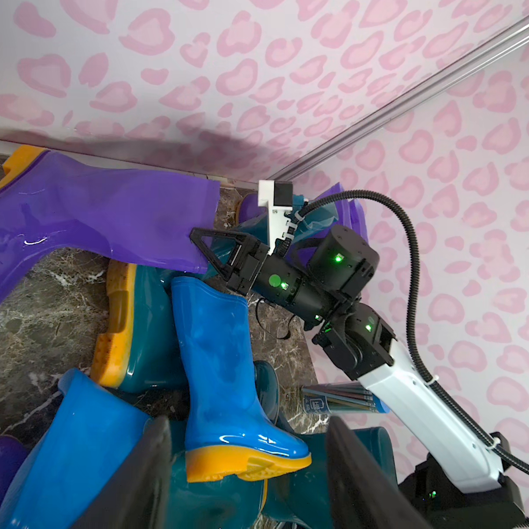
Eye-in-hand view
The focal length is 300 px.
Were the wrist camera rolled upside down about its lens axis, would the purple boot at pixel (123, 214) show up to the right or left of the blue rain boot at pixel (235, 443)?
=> Right
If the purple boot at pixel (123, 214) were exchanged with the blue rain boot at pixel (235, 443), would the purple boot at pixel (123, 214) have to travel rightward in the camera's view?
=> Yes
